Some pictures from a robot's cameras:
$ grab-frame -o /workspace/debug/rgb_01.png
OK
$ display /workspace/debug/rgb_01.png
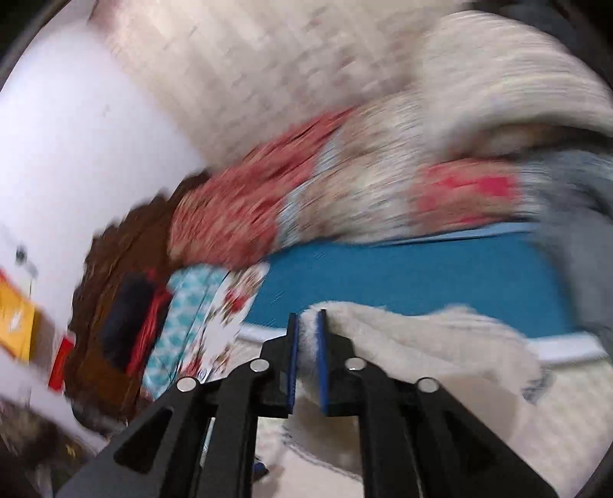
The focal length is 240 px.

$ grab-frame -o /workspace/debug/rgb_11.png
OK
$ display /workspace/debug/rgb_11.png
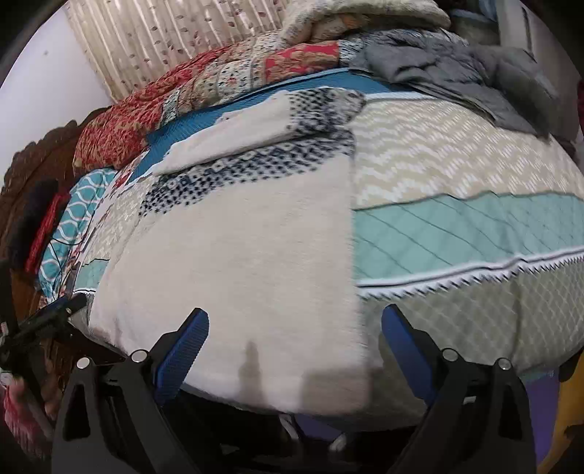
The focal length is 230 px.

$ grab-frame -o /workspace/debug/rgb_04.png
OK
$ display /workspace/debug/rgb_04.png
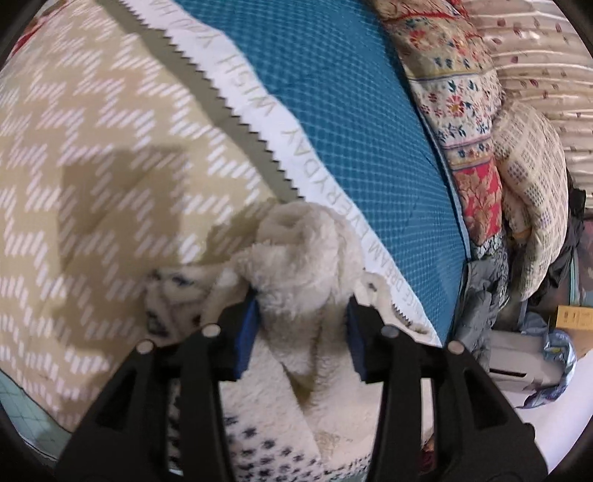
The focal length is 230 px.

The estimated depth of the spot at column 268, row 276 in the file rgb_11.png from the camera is 18.3 centimeters.
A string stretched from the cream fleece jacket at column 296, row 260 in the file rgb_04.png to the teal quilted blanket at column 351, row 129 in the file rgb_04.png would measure 18.8 centimeters.
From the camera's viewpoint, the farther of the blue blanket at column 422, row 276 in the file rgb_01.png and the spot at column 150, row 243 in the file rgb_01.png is the spot at column 150, row 243 in the file rgb_01.png.
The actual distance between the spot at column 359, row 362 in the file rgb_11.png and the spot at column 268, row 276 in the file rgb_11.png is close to 9.8 centimeters.
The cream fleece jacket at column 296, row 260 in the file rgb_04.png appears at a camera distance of 10.6 centimeters.
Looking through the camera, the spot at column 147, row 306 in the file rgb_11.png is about 20.6 centimeters away.
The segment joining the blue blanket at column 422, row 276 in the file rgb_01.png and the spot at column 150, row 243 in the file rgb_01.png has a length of 118.9 centimeters.
